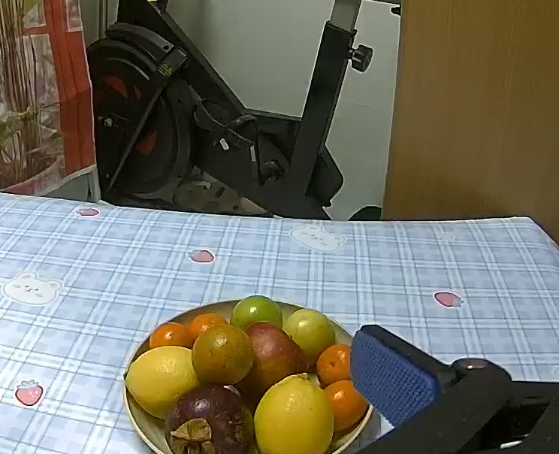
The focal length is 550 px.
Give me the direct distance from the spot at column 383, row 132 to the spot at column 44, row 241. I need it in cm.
Around 105 cm.
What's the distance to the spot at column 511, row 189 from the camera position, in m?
0.73 m or so.
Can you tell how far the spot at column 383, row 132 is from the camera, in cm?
Its depth is about 148 cm.
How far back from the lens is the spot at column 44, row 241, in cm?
Close to 63 cm.
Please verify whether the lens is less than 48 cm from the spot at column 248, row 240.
no
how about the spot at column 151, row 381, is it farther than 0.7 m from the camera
no
